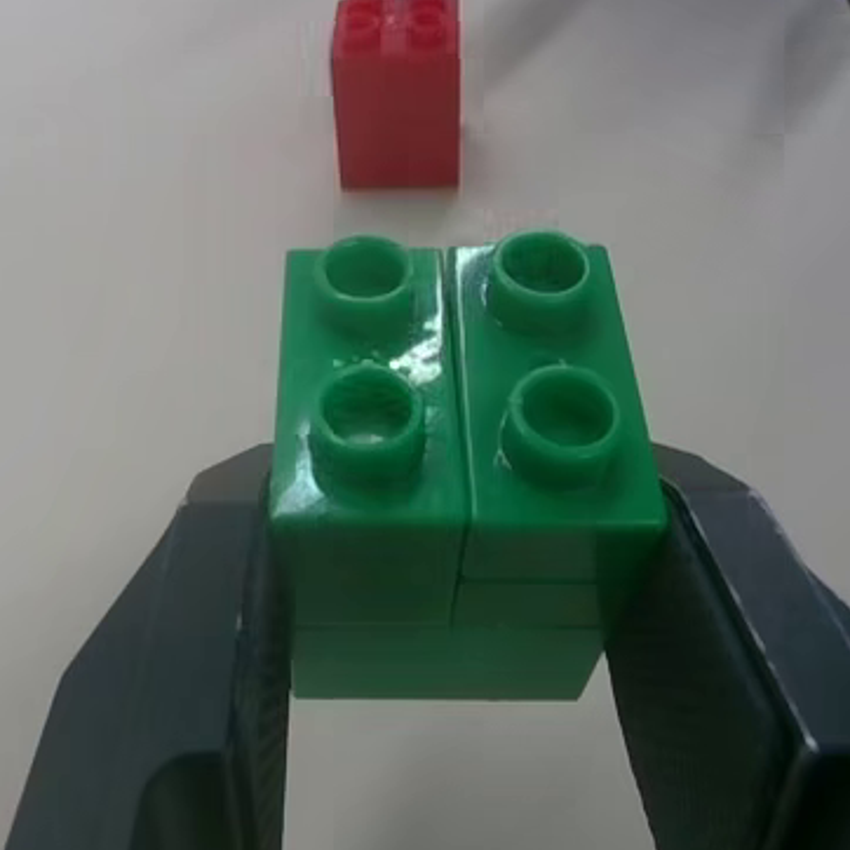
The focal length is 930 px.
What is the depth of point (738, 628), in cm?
6.5
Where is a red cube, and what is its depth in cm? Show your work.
Location: (393, 57)
Opposite edges: (334, 86), (459, 86)
Apparent size = 459 - 334 = 125 px
Physical size ≈ 3.1 cm
Distance from the camera = focal length × physical size / apparent size = 930 × 3.1 / 125 = 23.1 cm
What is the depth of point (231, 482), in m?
0.084
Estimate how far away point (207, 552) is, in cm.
7.3
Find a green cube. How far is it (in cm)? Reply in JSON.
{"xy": [367, 466], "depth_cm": 7.6}
